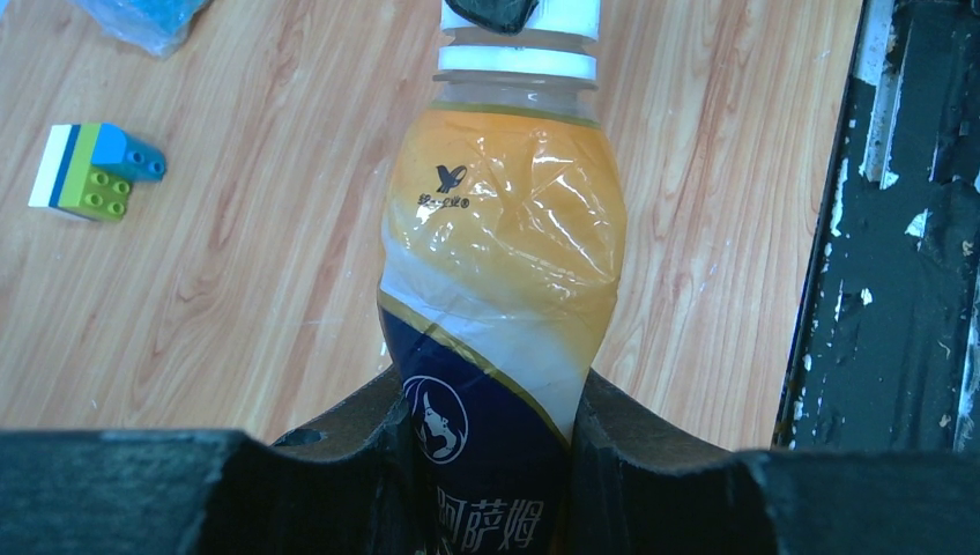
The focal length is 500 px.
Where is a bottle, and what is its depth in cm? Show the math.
Pixel: (505, 213)
Edges: (382, 270), (619, 281)
Apparent span = sqrt((619 - 382)**2 + (281 - 270)**2) = 237 px
Real span ~ 4.0 cm
Depth = focal length * real span / apparent span = 500 * 4.0 / 237 = 8.4 cm
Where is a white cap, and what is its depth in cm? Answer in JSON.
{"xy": [577, 23], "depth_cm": 8.3}
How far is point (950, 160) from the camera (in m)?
0.24
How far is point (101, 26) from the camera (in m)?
0.43
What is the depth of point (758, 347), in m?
0.25
